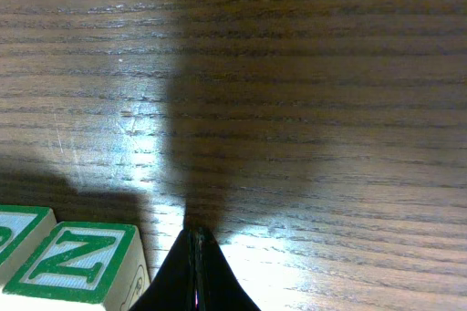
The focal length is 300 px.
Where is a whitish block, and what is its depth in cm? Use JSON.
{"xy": [82, 274], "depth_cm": 8.0}
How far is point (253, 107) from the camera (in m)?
0.07
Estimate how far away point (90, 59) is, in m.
0.07
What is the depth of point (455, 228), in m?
0.08
